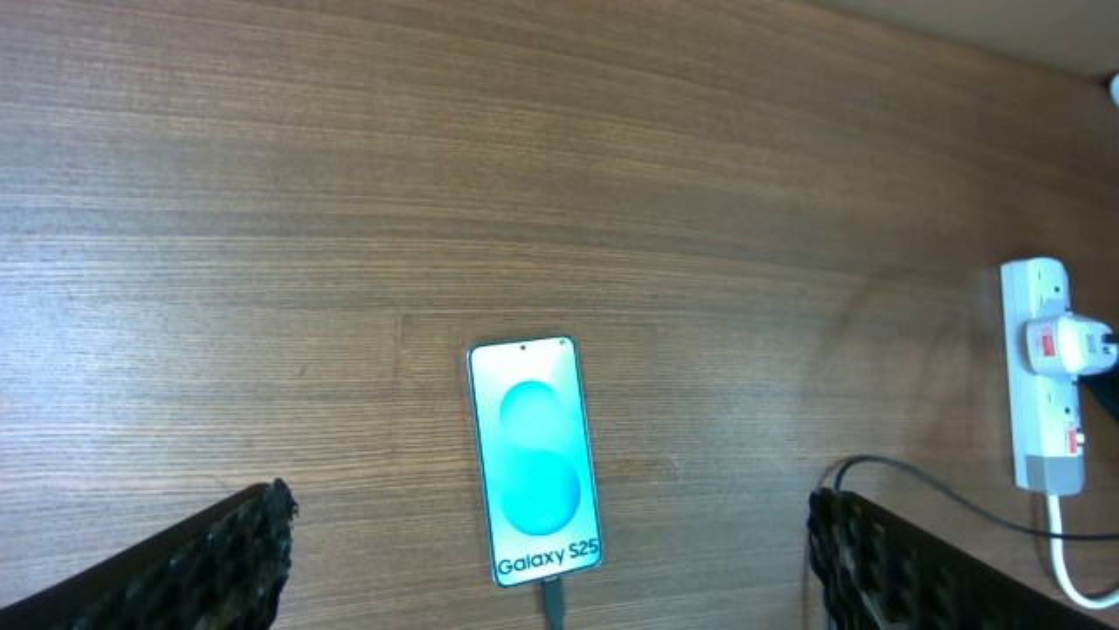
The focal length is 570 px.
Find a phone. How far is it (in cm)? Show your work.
Position in the image: (527, 378)
Edges: (520, 341), (549, 575)
Apparent size = √((549 - 520)² + (575 - 341)²) = 236 px
Actual size ≈ 14.2 cm
Depth = focal length × actual size / apparent size = 570 × 14.2 / 236 = 34.3 cm
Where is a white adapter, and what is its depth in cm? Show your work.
Position in the image: (1062, 349)
Edges: (1056, 262), (1071, 492)
Apparent size = √((1071 - 1056)² + (492 - 262)²) = 230 px
Actual size ≈ 19.9 cm
Depth = focal length × actual size / apparent size = 570 × 19.9 / 230 = 49.3 cm
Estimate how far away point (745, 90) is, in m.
0.44
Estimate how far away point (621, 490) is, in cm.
36.9
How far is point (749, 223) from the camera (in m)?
0.43
